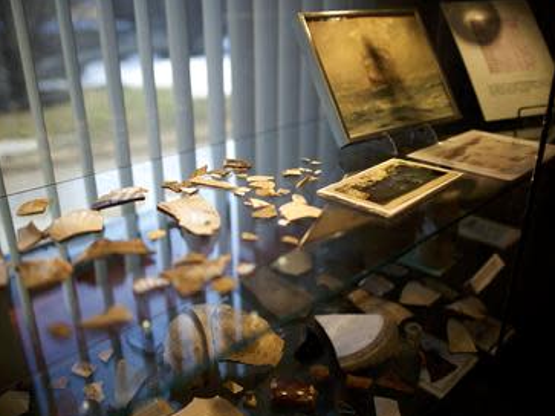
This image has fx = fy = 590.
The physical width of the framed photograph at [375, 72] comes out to 0.23 meters.
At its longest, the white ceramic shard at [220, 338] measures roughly 0.14 meters.
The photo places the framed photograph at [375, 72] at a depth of 0.94 meters.
